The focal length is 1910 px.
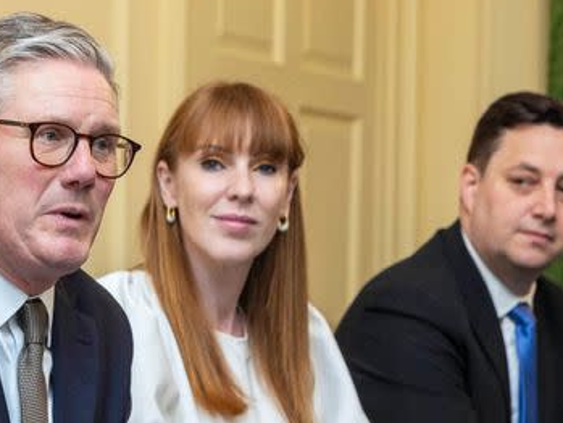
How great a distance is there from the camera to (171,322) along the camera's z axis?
121 inches

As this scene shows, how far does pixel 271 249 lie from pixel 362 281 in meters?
2.69

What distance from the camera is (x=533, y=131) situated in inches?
140

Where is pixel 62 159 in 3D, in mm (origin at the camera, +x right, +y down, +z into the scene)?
(-245, -59, 2130)

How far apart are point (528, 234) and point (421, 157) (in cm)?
275

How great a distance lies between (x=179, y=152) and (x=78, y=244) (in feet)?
3.57

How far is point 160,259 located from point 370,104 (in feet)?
9.62

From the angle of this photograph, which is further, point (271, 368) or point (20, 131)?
point (271, 368)

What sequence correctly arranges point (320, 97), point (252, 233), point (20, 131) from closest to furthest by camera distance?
point (20, 131) < point (252, 233) < point (320, 97)

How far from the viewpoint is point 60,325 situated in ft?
7.28

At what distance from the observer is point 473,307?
338 centimetres

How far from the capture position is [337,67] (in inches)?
233

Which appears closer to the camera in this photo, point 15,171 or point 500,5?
point 15,171

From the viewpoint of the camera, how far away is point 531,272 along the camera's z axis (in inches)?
136

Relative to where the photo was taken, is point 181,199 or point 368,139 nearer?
point 181,199

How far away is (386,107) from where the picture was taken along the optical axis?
609 cm

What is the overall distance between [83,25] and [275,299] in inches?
72.3

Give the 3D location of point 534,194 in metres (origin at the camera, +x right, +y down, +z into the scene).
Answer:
(0.46, -0.03, 3.48)

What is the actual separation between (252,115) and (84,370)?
1.04 m

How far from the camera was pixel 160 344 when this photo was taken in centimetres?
302

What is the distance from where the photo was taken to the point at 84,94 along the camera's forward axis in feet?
7.01

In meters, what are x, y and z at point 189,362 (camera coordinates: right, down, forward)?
(-0.15, 0.24, 3.03)

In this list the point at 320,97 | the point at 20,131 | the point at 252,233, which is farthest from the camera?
the point at 320,97
